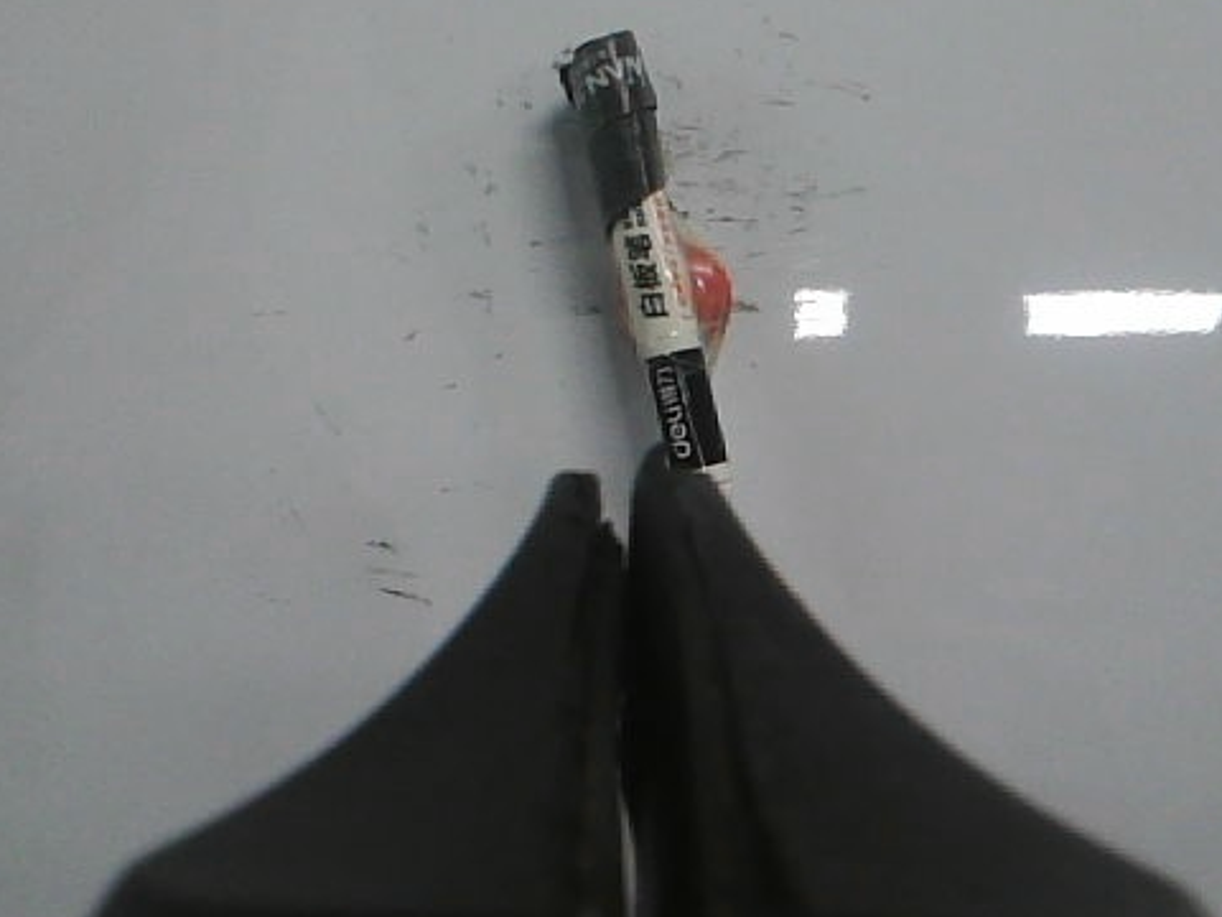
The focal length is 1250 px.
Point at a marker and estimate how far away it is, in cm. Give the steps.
Pixel: (604, 72)
Opposite edges: (617, 273), (688, 254)
Apparent span = sqrt((688 - 617)^2 + (273 - 254)^2) = 73 px
True span ≈ 1.8 cm
Depth = focal length * true span / apparent span = 1250 * 1.8 / 73 = 30.8 cm
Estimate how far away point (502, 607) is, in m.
0.10
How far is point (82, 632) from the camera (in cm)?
31.7
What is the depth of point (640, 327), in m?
0.29
